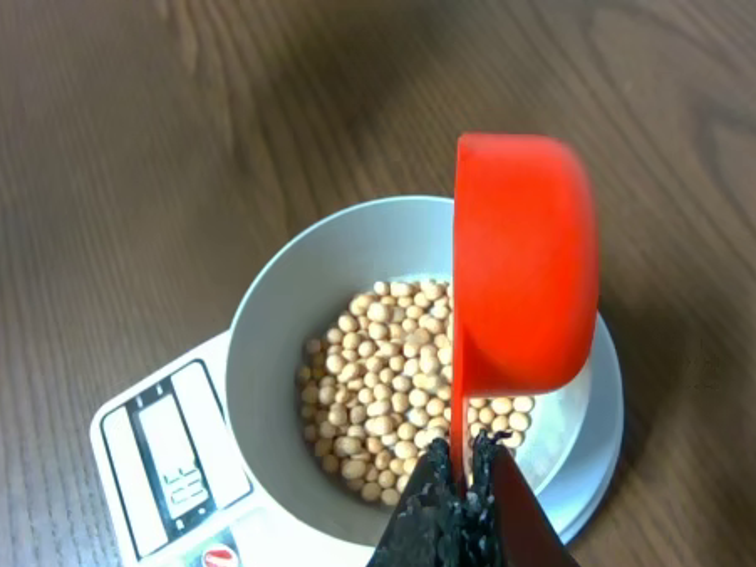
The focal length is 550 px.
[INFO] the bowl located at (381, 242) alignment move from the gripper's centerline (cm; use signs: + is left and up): (2.7, 0.3)
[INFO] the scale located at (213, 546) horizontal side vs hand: left
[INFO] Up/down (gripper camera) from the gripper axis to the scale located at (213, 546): down
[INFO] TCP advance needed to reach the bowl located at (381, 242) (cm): 13.1
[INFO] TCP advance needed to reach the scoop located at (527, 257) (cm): 2.8
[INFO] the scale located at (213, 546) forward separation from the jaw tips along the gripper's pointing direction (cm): 8.4
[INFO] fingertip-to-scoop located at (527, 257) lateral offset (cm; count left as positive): -1.5
